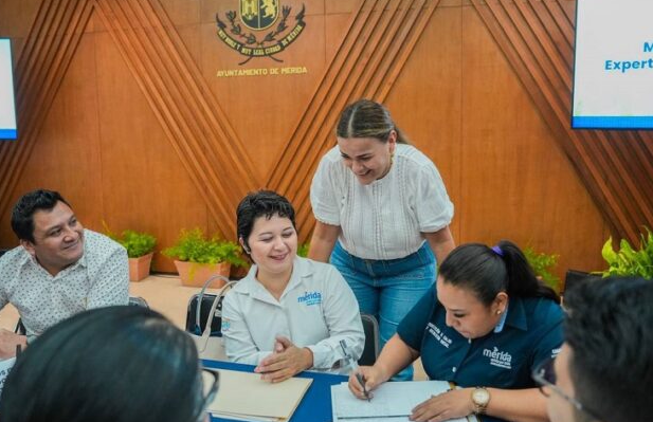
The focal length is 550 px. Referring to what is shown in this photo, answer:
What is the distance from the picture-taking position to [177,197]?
5341mm

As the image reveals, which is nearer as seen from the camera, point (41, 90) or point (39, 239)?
point (39, 239)

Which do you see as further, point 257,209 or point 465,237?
point 465,237

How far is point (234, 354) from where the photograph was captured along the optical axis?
76.9 inches

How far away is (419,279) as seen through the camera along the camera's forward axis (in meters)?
2.54

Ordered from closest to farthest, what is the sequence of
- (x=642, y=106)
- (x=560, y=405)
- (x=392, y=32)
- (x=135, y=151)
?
(x=560, y=405)
(x=642, y=106)
(x=392, y=32)
(x=135, y=151)

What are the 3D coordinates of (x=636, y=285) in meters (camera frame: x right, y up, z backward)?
(0.43, -0.10, -0.77)

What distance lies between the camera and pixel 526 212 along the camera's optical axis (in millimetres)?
4470

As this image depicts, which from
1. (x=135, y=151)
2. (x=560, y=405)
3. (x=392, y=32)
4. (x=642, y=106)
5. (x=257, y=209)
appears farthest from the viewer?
(x=135, y=151)

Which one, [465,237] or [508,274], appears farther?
[465,237]

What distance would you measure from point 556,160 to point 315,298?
305 cm

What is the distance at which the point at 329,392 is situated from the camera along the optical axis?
5.23ft

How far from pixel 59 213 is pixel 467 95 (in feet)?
10.9

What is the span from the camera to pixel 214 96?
16.6 ft

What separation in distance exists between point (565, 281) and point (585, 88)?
5.11ft

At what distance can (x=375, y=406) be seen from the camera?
4.92 feet

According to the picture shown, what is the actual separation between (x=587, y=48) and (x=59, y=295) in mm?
3563

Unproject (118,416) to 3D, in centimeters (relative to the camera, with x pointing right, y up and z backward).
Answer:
(-22, -22, -59)

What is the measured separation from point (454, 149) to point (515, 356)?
10.2 ft

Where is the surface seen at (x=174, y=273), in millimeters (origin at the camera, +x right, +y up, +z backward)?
(-1516, -620, -5479)

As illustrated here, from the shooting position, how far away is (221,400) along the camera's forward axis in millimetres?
1537

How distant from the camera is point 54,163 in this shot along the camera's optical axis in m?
5.60

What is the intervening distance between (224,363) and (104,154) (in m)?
4.23
